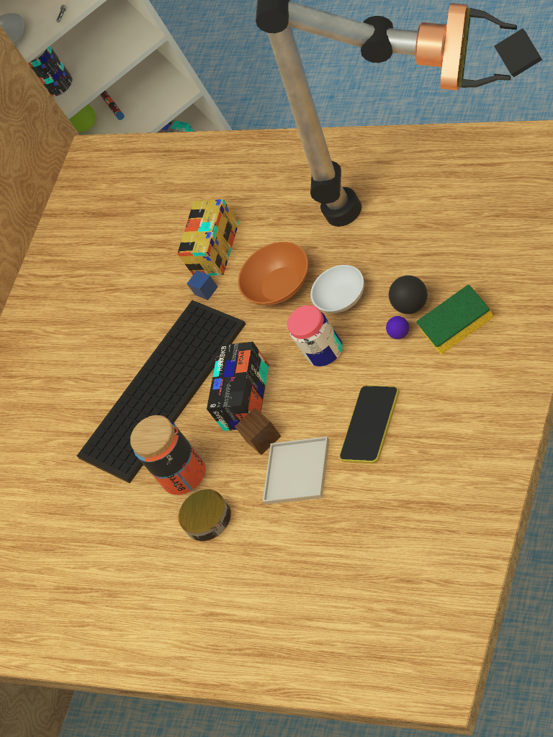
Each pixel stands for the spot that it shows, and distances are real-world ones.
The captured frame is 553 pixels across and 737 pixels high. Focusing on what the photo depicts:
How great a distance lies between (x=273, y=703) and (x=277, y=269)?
86.8cm

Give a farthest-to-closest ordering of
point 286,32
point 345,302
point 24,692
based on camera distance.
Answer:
1. point 24,692
2. point 345,302
3. point 286,32

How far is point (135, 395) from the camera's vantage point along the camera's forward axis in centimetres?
386.6

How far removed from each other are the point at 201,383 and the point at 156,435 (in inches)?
9.11

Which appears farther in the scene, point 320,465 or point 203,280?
point 203,280

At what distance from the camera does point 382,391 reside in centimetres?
366.1

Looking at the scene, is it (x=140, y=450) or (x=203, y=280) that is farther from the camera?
(x=203, y=280)

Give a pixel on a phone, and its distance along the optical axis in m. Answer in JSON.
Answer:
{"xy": [369, 424], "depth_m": 3.632}

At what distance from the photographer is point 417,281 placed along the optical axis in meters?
3.704

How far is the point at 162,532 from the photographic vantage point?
12.107 ft

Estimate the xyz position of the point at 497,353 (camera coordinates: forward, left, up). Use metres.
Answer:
(3.620, -0.367, 0.025)

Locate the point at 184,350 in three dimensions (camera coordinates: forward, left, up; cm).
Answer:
(388.0, 16.4, 3.3)

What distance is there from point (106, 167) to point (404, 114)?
3.075 ft

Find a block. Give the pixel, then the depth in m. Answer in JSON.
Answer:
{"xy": [518, 52], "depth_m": 3.546}

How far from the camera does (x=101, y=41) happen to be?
4.622 metres

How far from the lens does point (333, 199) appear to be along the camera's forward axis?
386.5 cm

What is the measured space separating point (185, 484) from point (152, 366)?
289mm

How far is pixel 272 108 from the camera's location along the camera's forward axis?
5.118 metres

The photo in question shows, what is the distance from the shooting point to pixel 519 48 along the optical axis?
3545 millimetres
